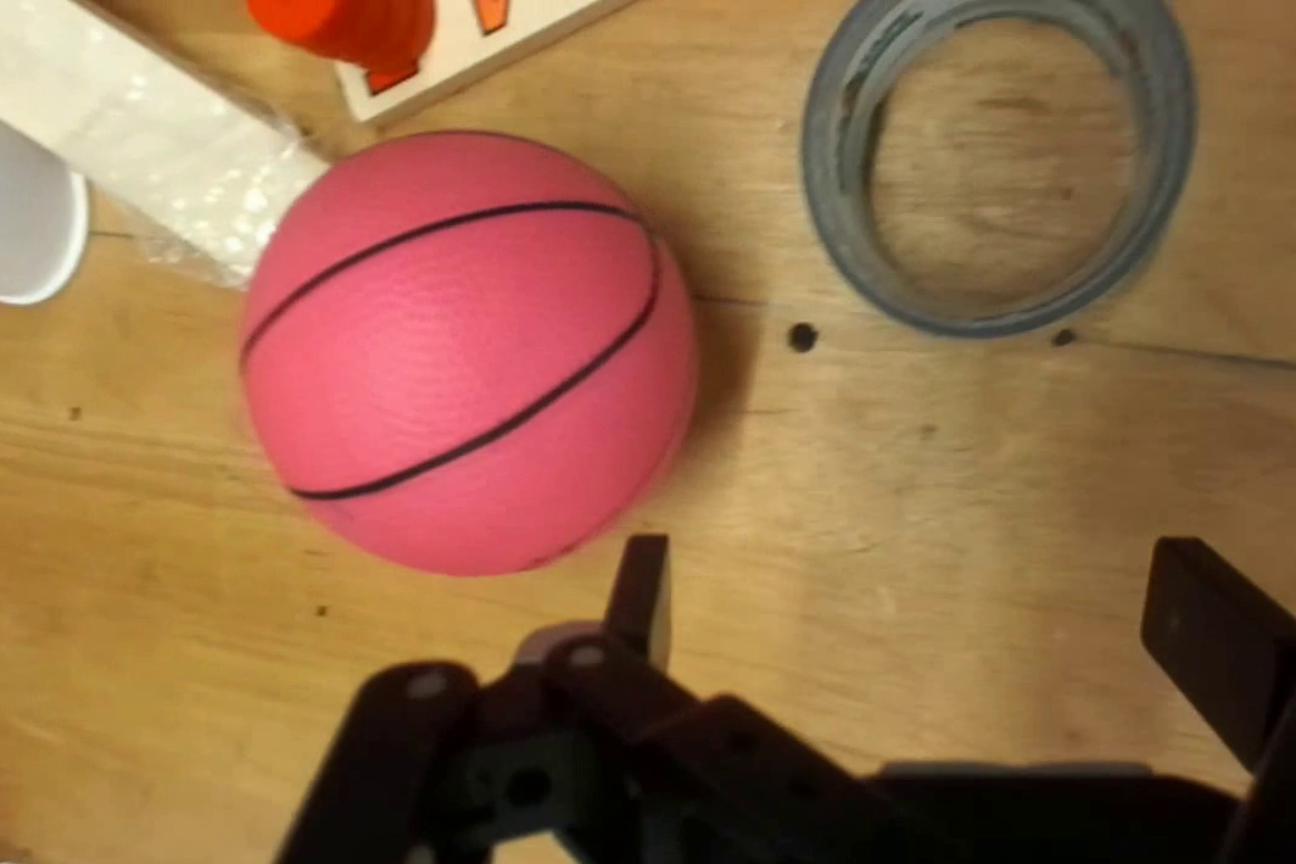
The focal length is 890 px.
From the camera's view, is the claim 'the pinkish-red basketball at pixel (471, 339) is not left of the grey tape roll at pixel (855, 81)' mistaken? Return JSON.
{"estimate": "yes"}

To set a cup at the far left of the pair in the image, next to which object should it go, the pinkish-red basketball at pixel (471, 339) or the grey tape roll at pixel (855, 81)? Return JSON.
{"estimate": "the pinkish-red basketball"}

